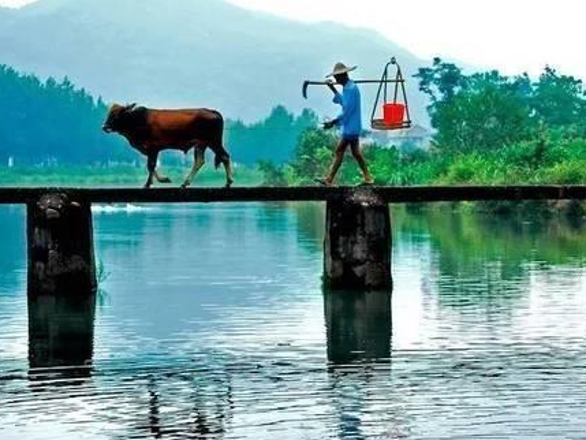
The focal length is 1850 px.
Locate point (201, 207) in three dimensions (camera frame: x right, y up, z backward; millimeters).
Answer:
(-3434, 487, -69384)

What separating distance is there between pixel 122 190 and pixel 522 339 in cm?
642

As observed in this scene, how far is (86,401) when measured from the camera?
16410mm

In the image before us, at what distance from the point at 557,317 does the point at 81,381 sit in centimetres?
753

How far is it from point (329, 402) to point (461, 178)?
138ft

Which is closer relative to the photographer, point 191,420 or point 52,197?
point 191,420

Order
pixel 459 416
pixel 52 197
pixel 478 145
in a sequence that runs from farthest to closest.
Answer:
pixel 478 145 > pixel 52 197 > pixel 459 416

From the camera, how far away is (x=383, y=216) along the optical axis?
25.0 metres

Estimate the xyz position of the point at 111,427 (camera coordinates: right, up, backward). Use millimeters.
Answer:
(-1476, -1681, -15053)

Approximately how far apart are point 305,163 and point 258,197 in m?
54.5

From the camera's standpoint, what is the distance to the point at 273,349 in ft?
65.8

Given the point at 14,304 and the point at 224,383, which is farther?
the point at 14,304

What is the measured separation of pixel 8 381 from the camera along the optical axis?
696 inches

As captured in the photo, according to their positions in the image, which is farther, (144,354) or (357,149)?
(357,149)

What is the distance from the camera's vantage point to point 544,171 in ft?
180

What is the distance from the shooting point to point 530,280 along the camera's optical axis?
28.9 meters

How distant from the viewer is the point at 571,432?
1449 centimetres

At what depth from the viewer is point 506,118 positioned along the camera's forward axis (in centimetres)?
7881

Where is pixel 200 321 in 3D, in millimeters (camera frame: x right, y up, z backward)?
(-1154, -1264, -22990)

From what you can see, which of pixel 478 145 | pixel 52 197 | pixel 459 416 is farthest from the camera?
pixel 478 145

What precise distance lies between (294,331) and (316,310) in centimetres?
236

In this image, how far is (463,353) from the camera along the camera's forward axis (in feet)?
64.1

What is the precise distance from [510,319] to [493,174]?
33701 millimetres
